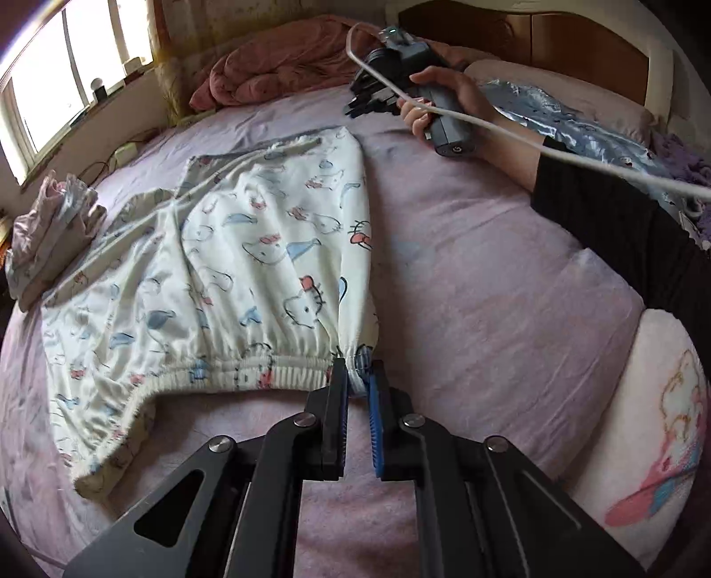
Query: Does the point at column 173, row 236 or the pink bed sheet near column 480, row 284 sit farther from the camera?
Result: the point at column 173, row 236
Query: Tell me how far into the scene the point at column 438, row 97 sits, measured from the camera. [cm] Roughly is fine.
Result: 20 centimeters
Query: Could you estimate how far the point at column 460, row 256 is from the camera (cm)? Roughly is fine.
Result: 17 centimeters
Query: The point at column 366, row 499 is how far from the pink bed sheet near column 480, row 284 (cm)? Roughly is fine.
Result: 14 centimeters
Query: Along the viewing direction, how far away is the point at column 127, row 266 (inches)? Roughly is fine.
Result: 9 inches
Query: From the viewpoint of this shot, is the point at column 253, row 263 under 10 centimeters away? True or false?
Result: false
